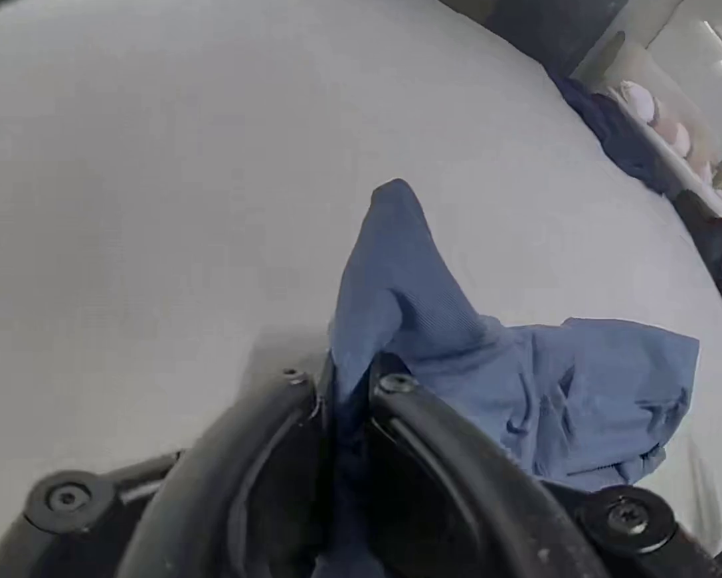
Q: So how far is the point at [294, 350] from the point at [199, 82]?
A. 25.2 centimetres
B. 15.1 centimetres
C. 42.2 centimetres
A: A.
Q: Give me the range from the camera to the point at [386, 52].
A. 23.5 centimetres
B. 48.9 centimetres
C. 11.3 centimetres
A: B.
Q: Compute the depth of the point at [590, 178] in camera coordinates.
A. 58.8 centimetres
B. 261.3 centimetres
C. 551.0 centimetres
D. 123.9 centimetres
A: A.
Q: Next: the point at [108, 397] or the point at [489, 43], which is closer to the camera?
A. the point at [108, 397]
B. the point at [489, 43]
A: A.
Q: Work out how far the point at [294, 350] is from the camera's viewpoint.
A. 21.1 centimetres
B. 54.6 centimetres
C. 13.1 centimetres
D. 33.9 centimetres
A: A.
Q: How far does the point at [486, 461] lie from the point of view of this shot?
A. 15.5 centimetres
B. 7.2 centimetres
A: B.
Q: how far between the point at [590, 178] and the point at [386, 52]
A. 29.0 centimetres
B. 19.4 centimetres
C. 43.2 centimetres
A: C.
